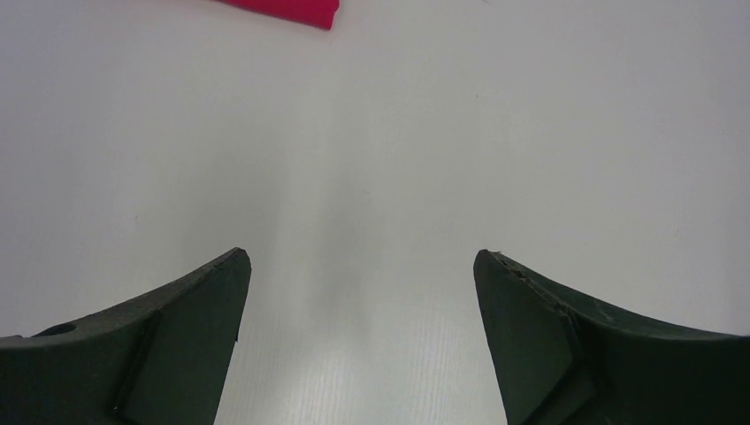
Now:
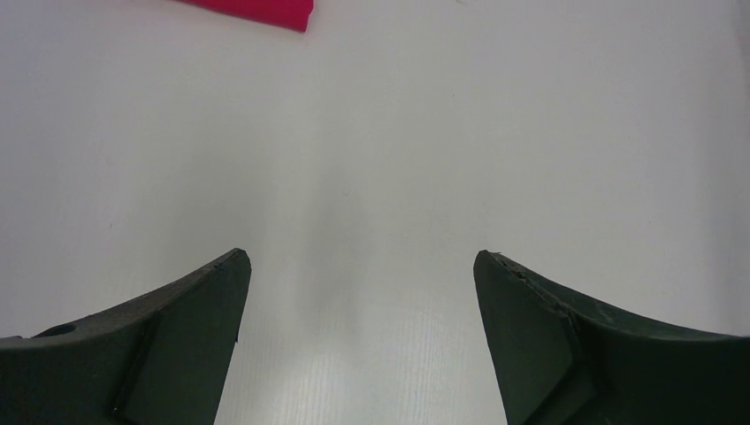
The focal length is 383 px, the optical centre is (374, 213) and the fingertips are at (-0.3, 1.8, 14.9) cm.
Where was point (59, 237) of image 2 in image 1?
[76, 233]
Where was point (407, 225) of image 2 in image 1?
[420, 225]
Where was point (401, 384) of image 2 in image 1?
[417, 385]
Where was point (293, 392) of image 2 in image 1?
[308, 389]
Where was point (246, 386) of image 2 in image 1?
[261, 381]
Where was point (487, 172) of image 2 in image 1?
[504, 173]
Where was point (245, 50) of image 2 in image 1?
[270, 47]
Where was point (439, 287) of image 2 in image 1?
[454, 288]
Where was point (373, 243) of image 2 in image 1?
[386, 243]
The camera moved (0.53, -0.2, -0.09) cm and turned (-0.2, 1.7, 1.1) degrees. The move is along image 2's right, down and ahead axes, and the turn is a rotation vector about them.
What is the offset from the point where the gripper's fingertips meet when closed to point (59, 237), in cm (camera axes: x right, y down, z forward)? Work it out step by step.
Same point in image 1: (76, 233)
Lens distortion: small
With the camera's turn undone = (76, 233) rotated by (0.2, -1.7, -1.1) degrees = (58, 238)
Shift in x = 58 - 59 = -1 px, too small to triangulate
Estimated depth ≈ 26.1 cm
Right of the camera ≈ -21.8 cm
Down from the camera ≈ 1.7 cm
Offset = (right, down, depth) - fingertips = (-21.8, 1.7, 26.1) - (-0.3, 1.8, 14.9) = (-21.5, -0.1, 11.2) cm
Would the fingertips close on that exact spot? no
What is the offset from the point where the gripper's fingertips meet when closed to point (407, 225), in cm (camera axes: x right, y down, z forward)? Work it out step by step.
Same point in image 1: (420, 225)
Lens distortion: small
With the camera's turn undone = (420, 225) rotated by (0.2, -1.7, -1.1) degrees = (409, 223)
Shift in x = 409 - 407 = 2 px, too small to triangulate
Estimated depth ≈ 33.4 cm
Right of the camera = (x - centre x) * depth / focal length = (407 - 374) * 33.4 / 383 = 2.9 cm
Down from the camera = (y - centre y) * depth / focal length = (225 - 213) * 33.4 / 383 = 1.0 cm
Offset = (right, down, depth) - fingertips = (2.9, 1.0, 33.4) - (-0.3, 1.8, 14.9) = (3.2, -0.8, 18.5) cm
Would the fingertips close on that exact spot? no
